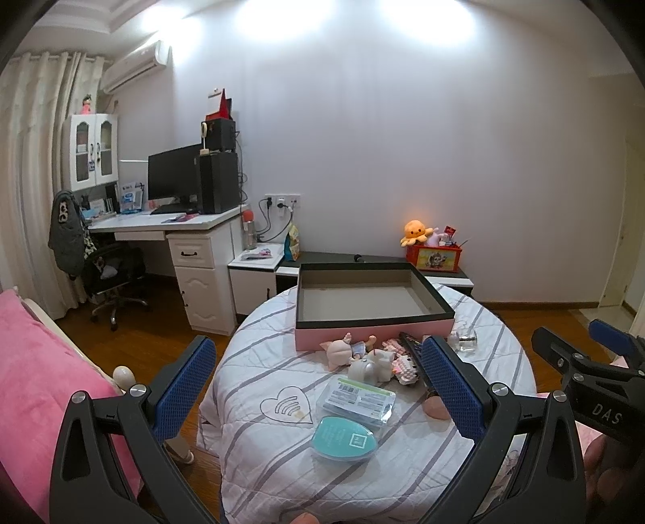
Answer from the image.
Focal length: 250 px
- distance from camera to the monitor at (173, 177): 1.5 m.
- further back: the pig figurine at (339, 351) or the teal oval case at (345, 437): The pig figurine.
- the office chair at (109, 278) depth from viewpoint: 1.3 m.
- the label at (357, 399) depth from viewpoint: 0.3 m.
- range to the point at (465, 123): 1.2 m.
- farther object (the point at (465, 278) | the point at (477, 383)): The point at (465, 278).
